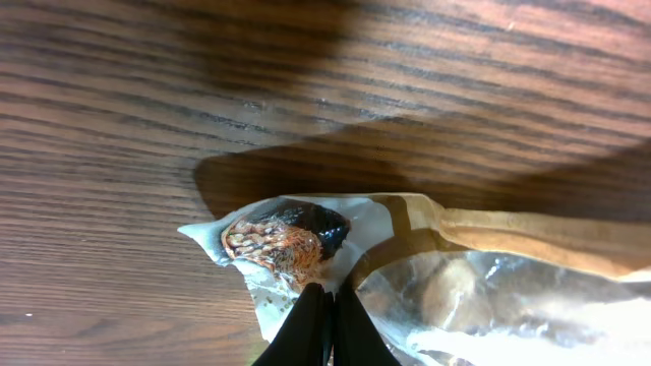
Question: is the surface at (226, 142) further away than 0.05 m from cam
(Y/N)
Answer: Y

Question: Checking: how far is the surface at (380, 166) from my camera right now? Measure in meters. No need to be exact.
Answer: 0.08 m

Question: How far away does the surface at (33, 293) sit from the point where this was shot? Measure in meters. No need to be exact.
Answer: 0.12 m

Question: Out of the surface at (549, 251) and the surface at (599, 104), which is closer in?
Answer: The surface at (599, 104)

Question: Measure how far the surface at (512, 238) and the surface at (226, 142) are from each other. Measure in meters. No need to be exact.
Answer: 0.08 m

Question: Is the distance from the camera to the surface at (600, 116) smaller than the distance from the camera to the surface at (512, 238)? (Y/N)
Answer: Y

